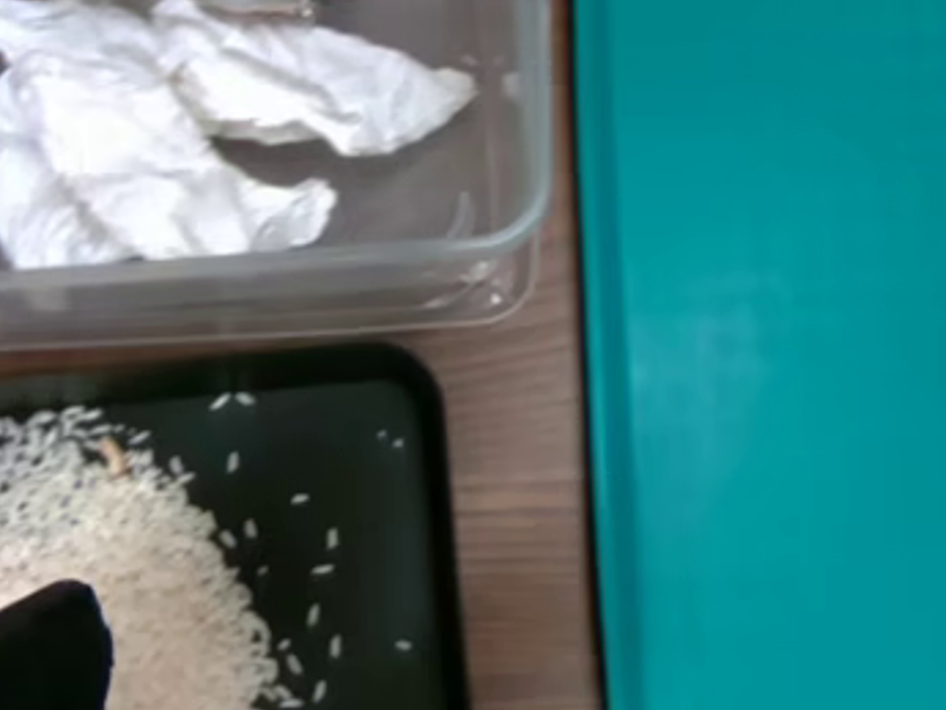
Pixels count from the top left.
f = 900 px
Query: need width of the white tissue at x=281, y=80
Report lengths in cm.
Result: Close to 4.2 cm.
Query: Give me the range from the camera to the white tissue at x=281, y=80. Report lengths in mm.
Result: Roughly 304 mm from the viewpoint.
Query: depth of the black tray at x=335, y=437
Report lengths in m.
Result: Depth: 0.328 m.
